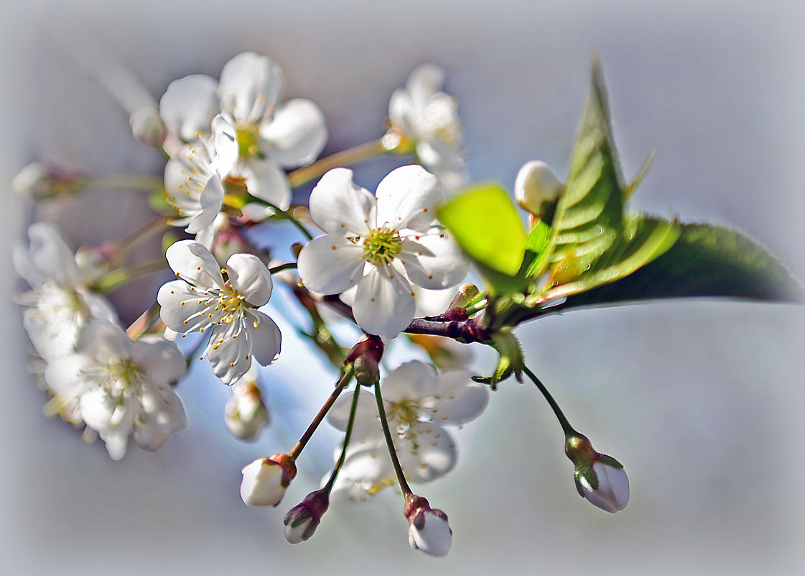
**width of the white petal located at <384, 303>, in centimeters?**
1.0 cm

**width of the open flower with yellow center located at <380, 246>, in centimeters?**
2.6 cm

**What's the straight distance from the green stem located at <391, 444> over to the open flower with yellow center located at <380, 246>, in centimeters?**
3.3 cm

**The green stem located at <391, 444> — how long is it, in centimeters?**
1.9 cm

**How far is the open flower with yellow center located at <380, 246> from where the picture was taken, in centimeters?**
11.9 cm

